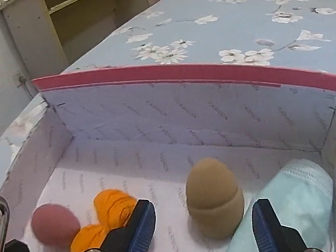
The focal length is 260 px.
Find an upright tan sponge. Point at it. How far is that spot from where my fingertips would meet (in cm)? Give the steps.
Where the fingertips would meet: pixel (207, 210), depth ≈ 12.9 cm
Upright tan sponge: pixel (214, 204), depth ≈ 16.3 cm
Forward = object depth − fingertip depth = 16.3 − 12.9 = 3.4 cm
Right of the fingertips ≈ 0.5 cm
Down from the fingertips ≈ 0.5 cm
Total distance = √(forward² + right² + down²) = √(3.4² + 0.5² + 0.5²) = 3.5 cm
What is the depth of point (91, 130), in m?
0.263
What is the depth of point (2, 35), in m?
1.025
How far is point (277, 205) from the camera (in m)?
0.163
